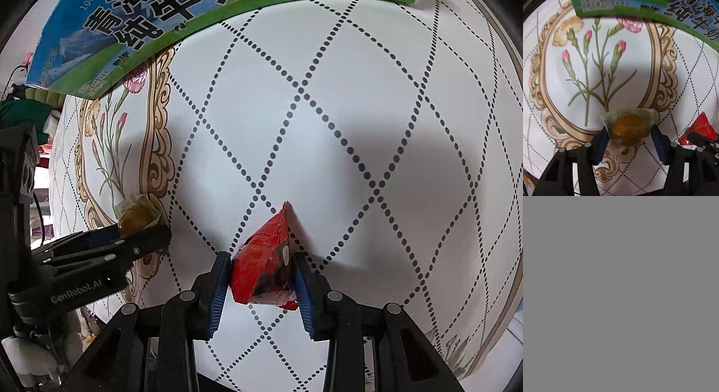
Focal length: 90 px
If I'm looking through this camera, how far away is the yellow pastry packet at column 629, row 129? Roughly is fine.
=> From the look of it, the yellow pastry packet at column 629, row 129 is 9 cm from the camera.
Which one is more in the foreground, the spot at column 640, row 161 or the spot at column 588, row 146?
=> In this photo, of the spot at column 640, row 161 and the spot at column 588, row 146, the one closer to the camera is the spot at column 588, row 146.
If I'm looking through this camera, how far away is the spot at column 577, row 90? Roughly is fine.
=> Relative to the camera, the spot at column 577, row 90 sits at a depth of 9 cm.
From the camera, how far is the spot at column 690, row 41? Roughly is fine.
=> The distance from the camera to the spot at column 690, row 41 is 9 cm.
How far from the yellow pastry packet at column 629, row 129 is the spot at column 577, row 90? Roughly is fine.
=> The spot at column 577, row 90 and the yellow pastry packet at column 629, row 129 are 7 cm apart.
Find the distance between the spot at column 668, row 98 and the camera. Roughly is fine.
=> The distance between the camera and the spot at column 668, row 98 comes out to 10 cm.
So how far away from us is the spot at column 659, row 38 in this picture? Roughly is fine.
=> The depth at the spot at column 659, row 38 is 9 cm.
